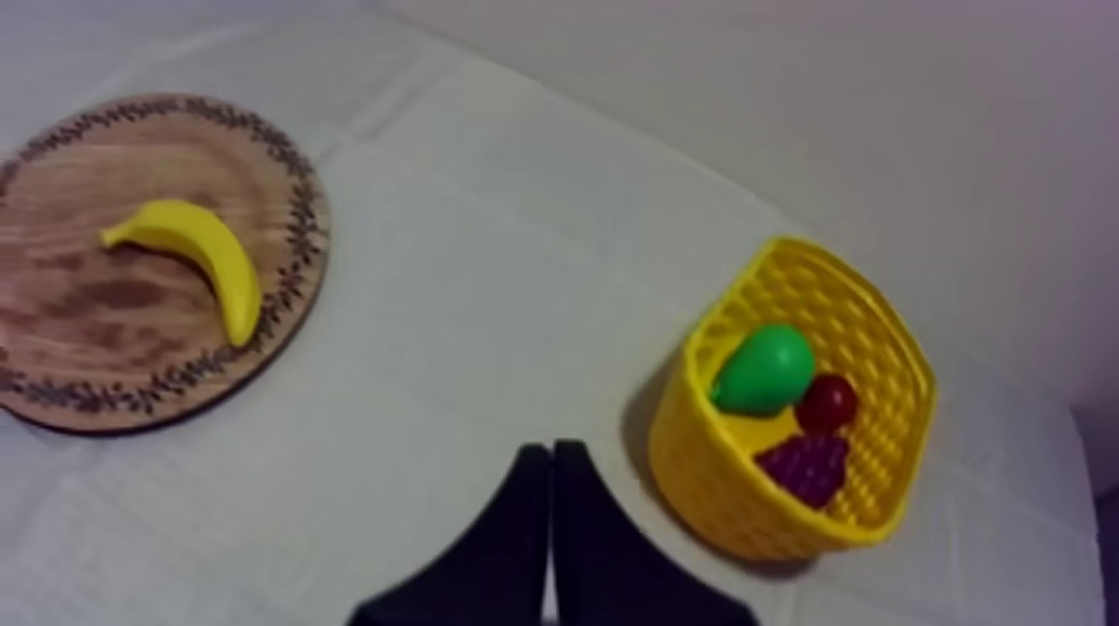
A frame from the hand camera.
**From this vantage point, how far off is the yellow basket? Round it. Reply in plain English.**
It's roughly 48 cm from the lens.

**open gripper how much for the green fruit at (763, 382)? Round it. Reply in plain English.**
I'd say 8 cm.

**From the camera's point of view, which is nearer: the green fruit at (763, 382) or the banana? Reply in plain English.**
Going with the banana.

